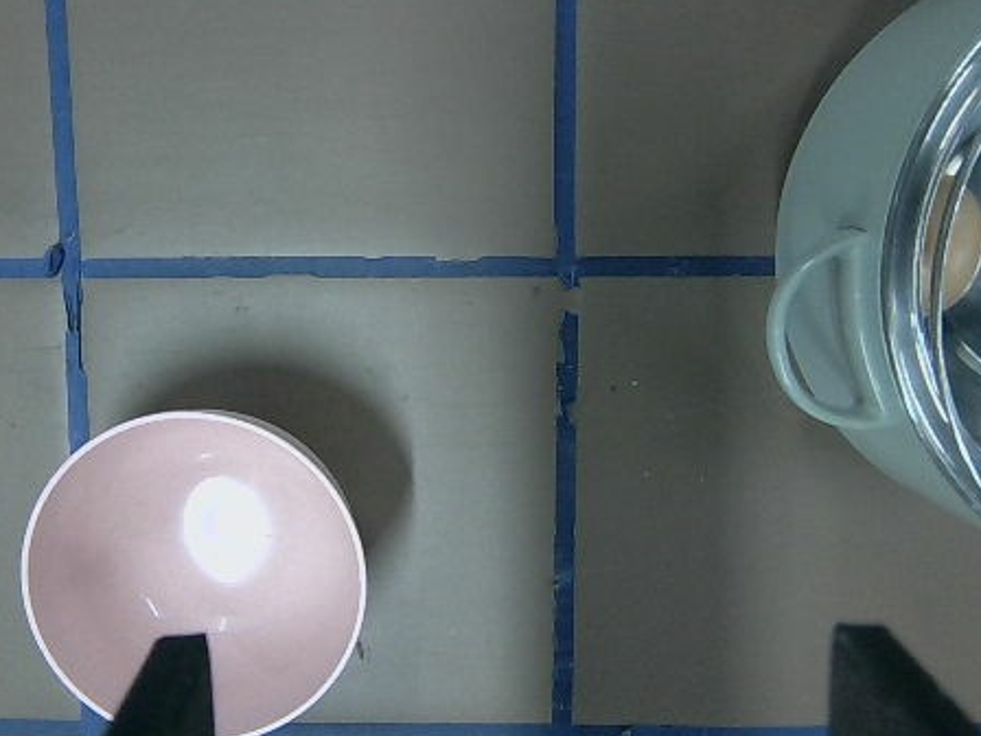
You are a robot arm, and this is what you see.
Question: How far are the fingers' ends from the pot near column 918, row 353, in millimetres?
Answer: 251 millimetres

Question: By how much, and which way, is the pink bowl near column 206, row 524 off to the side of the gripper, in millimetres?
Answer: left: 127 millimetres

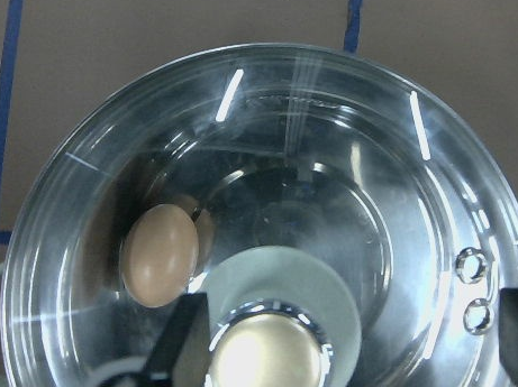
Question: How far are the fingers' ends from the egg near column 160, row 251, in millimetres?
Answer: 170 millimetres

